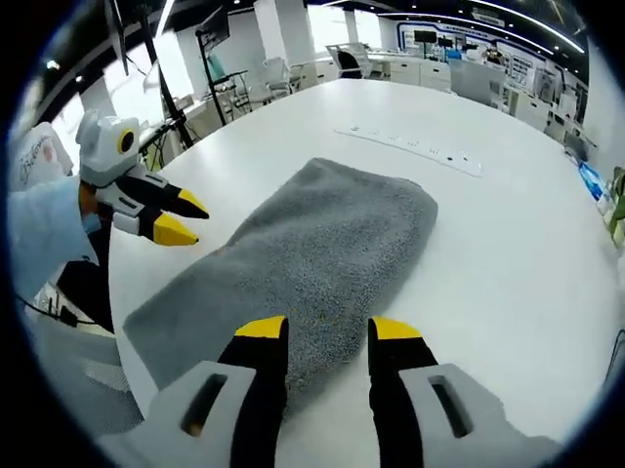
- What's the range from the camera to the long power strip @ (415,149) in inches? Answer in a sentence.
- The long power strip @ (415,149) appears at a camera distance of 12.4 inches.
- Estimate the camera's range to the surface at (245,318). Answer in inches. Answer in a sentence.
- Measured from the camera, the surface at (245,318) is 6.4 inches away.
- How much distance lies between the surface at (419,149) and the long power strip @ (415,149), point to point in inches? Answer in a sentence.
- The real-world distance between the surface at (419,149) and the long power strip @ (415,149) is approximately 0.3 inches.
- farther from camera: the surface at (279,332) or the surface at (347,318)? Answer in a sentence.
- Depth comparison of the surface at (279,332) and the surface at (347,318): the farther is the surface at (347,318).
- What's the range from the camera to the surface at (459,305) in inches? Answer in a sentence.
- By my estimate, the surface at (459,305) is 5.8 inches from the camera.
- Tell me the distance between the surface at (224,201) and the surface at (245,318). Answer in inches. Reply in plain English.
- Straight-line distance, the surface at (224,201) to the surface at (245,318): 8.1 inches.
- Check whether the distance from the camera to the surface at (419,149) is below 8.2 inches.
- No.
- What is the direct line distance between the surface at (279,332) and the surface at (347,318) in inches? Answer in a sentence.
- The surface at (347,318) lies at a distance from the surface at (279,332) of about 2.9 inches.
